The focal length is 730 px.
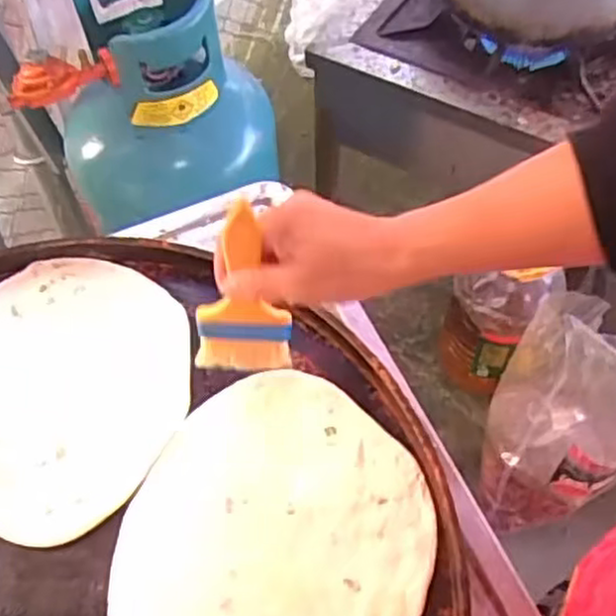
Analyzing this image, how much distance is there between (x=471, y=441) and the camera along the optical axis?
1359 millimetres

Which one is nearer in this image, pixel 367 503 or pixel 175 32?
pixel 367 503

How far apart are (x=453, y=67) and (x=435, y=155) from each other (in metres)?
0.23

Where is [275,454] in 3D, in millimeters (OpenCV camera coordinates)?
(-24, 111, 551)

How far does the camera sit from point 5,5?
1.11 m

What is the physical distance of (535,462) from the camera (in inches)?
45.01

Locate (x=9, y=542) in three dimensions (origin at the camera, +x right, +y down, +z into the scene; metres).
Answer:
(-0.220, 0.173, 0.528)

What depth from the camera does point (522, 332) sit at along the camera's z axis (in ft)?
3.85

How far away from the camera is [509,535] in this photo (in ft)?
4.06

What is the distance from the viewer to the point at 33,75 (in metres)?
0.91

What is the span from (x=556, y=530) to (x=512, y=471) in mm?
141

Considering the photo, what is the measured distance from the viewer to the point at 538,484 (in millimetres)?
1189

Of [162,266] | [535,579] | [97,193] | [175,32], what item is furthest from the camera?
[535,579]

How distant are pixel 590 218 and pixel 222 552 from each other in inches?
12.93

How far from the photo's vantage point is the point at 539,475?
3.744 feet

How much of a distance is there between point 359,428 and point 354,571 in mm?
106

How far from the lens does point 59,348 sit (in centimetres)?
60.9

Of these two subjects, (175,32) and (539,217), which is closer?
(539,217)

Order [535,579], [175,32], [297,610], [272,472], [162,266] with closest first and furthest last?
[297,610]
[272,472]
[162,266]
[175,32]
[535,579]

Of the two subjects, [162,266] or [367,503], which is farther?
[162,266]

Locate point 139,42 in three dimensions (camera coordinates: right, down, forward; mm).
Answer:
(-201, -316, 883)

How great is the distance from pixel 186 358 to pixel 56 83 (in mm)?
494

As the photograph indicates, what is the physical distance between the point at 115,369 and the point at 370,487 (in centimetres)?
23.0
